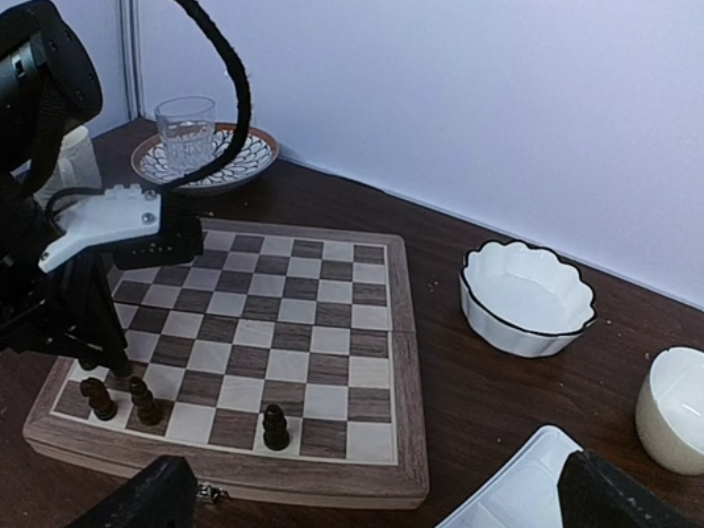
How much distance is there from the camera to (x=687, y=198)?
0.433m

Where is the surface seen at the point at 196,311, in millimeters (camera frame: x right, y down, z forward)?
(-131, 40, 361)

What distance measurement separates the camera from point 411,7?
483mm

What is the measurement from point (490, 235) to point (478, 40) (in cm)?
24.2

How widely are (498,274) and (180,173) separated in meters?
0.427

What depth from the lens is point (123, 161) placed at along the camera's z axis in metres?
0.618

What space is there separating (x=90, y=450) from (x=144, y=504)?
235 mm

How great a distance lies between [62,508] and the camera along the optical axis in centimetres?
23.1

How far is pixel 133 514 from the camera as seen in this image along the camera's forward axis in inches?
2.72

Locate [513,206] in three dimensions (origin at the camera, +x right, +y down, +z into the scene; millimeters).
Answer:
(212, -75, 555)

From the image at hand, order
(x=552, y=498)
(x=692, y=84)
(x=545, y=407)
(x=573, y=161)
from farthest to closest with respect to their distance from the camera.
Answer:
1. (x=573, y=161)
2. (x=692, y=84)
3. (x=545, y=407)
4. (x=552, y=498)

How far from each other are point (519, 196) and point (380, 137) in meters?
0.203

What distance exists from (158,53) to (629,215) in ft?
2.656

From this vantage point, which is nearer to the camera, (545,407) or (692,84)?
(545,407)

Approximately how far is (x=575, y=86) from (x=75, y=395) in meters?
0.576

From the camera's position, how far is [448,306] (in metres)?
0.435

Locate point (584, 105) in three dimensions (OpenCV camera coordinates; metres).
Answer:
(0.270, -0.183, 0.448)

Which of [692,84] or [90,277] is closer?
[90,277]

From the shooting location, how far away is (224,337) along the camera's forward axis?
34.3 cm

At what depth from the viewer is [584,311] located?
390mm

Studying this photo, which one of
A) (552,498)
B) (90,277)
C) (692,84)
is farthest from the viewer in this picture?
(692,84)

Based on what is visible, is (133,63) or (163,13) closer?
(163,13)

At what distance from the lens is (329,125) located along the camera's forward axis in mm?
624
